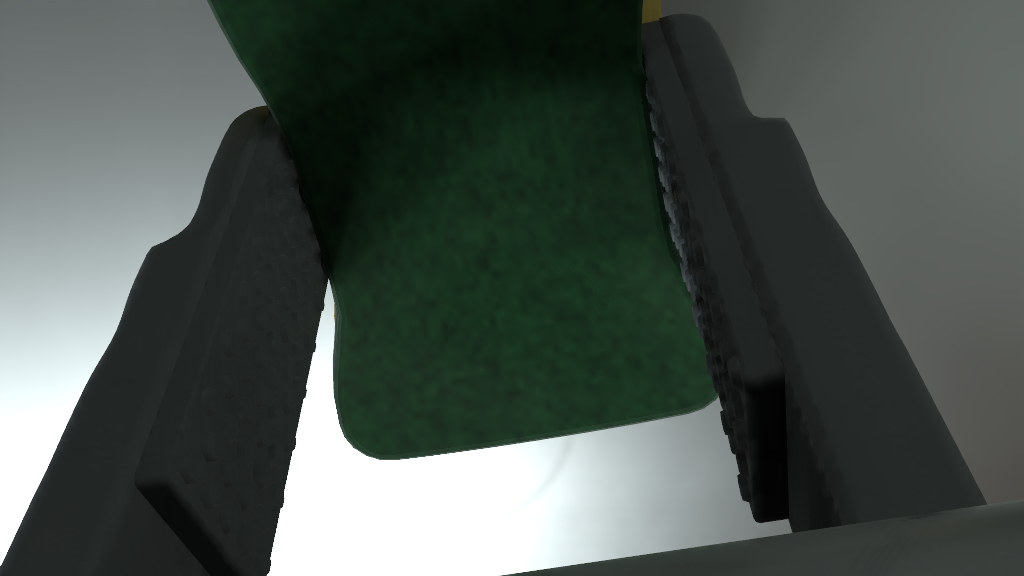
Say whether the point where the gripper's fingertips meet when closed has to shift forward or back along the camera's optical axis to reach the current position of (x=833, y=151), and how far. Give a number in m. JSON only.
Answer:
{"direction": "forward", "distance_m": 0.039}

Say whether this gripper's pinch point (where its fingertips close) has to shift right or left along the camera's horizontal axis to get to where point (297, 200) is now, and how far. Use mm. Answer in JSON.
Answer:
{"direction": "left", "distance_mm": 25}

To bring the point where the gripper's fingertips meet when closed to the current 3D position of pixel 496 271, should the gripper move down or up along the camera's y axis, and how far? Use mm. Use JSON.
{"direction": "down", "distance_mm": 29}

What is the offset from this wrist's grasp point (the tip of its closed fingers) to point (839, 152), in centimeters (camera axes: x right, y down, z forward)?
(7.4, 0.3, 3.9)

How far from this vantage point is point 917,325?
0.195 meters

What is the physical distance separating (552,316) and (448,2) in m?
0.048

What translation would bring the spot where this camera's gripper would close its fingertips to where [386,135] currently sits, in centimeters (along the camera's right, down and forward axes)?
(-1.2, 1.0, -2.0)

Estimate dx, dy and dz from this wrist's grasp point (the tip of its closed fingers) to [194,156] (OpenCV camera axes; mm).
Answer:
(-64, 3, 47)

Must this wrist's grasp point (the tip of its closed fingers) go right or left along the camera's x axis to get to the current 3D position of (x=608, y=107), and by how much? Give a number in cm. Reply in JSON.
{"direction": "right", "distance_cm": 1.9}

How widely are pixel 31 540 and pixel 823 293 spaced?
7.2 cm

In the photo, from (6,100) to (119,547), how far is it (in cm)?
14.9

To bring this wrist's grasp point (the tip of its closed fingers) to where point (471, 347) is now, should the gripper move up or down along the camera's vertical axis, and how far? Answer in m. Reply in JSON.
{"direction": "down", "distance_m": 0.041}

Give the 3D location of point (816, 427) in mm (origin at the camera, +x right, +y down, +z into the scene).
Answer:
(23, 11, 66)

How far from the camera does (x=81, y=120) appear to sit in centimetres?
18.9

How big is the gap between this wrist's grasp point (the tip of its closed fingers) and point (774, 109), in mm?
70

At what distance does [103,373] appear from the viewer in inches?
3.59

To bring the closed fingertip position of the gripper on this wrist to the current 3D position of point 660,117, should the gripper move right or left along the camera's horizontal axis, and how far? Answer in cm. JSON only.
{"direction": "right", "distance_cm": 2.4}

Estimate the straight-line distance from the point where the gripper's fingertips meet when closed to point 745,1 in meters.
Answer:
0.064

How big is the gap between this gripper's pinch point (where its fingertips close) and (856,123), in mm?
85

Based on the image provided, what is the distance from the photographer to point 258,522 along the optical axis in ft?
0.309
